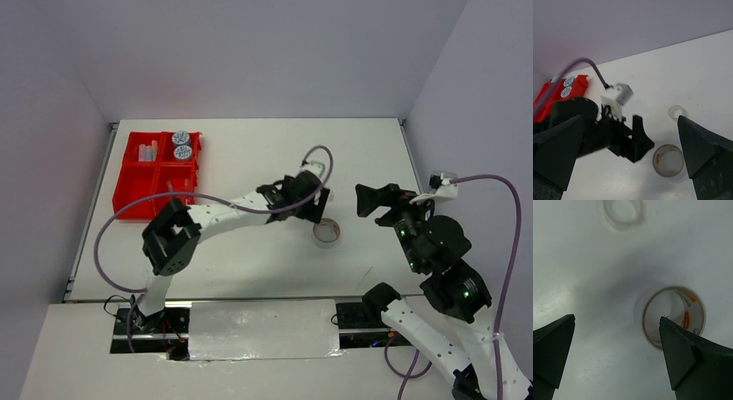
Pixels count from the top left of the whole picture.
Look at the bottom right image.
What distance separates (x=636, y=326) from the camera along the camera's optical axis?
247mm

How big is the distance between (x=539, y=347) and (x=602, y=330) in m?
0.152

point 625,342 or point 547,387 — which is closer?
point 547,387

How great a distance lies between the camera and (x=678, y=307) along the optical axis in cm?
25.8

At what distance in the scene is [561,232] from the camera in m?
0.214

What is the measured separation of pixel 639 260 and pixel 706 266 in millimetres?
109

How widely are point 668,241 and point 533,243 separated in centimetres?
18.9

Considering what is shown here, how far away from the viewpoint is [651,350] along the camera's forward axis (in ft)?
0.836

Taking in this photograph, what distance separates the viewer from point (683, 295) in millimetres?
237

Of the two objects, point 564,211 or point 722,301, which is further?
point 722,301

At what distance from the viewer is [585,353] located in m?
0.233

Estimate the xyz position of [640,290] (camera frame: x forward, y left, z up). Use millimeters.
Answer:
(244, -10, 13)

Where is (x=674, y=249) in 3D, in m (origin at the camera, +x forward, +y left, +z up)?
(0.250, -0.061, 0.075)

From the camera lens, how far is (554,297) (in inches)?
8.59

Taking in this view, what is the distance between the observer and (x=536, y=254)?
0.687 feet

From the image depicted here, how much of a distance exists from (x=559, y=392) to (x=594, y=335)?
9.7cm

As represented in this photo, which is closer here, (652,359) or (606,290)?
(606,290)

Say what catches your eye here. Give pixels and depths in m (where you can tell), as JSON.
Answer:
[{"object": "small clear tape ring", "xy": [623, 210]}, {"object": "roll", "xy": [674, 316], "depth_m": 0.258}]
